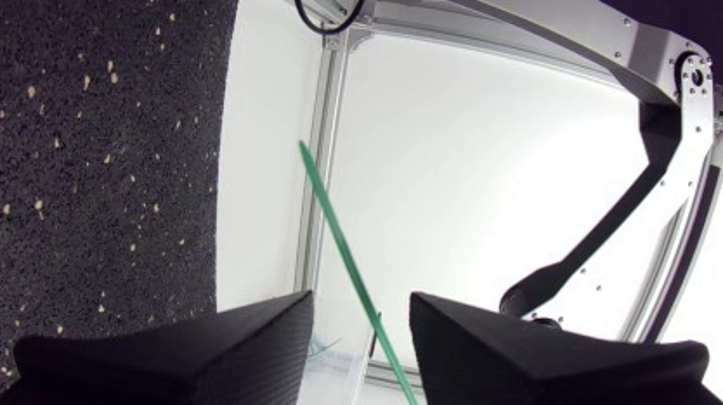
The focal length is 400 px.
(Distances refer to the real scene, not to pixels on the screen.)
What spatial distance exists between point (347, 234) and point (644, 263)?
0.641 metres

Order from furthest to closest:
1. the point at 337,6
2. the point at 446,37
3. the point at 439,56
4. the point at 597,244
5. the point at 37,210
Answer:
the point at 439,56 > the point at 446,37 > the point at 337,6 > the point at 597,244 > the point at 37,210

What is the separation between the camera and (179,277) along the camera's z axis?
31.1cm

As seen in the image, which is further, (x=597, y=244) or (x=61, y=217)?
(x=597, y=244)

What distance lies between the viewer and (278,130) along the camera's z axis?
0.525m

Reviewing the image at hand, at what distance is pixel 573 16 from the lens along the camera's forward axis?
0.755ft

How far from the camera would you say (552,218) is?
0.699 m

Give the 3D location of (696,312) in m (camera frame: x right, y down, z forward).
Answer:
(0.720, 0.242, 0.597)

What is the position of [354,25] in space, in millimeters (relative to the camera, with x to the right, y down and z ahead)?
(-12, -295, 609)

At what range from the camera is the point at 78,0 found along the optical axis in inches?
5.61

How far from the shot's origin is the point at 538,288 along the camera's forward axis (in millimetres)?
314

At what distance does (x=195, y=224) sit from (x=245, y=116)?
0.478 feet

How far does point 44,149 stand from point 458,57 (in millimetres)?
639

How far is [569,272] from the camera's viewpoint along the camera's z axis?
299mm

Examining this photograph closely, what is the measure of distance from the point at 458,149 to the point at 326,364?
0.435 meters

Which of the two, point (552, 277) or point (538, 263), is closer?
point (552, 277)

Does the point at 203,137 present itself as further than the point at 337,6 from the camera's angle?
No

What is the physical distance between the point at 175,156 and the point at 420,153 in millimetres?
500

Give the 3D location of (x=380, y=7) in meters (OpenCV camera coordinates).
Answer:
(0.031, -0.327, 0.605)

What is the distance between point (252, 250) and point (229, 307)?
3.39 inches

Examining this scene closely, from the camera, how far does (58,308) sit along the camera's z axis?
0.171 meters

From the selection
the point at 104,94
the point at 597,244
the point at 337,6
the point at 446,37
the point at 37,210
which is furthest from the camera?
the point at 446,37

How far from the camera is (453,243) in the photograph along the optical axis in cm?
74.5
